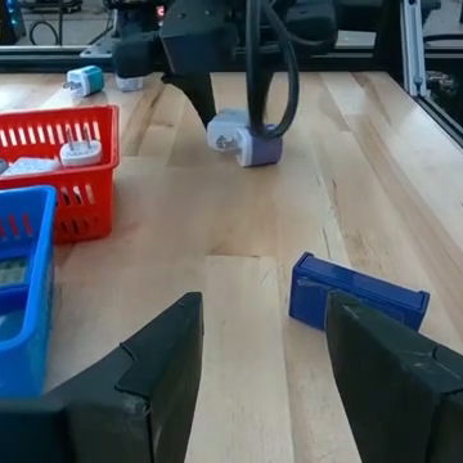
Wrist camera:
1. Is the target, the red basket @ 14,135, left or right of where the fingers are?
left
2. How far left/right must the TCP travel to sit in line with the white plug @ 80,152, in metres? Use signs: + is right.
-0.121
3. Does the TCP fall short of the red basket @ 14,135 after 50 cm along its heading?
no
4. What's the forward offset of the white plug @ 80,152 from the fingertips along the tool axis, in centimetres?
21.3
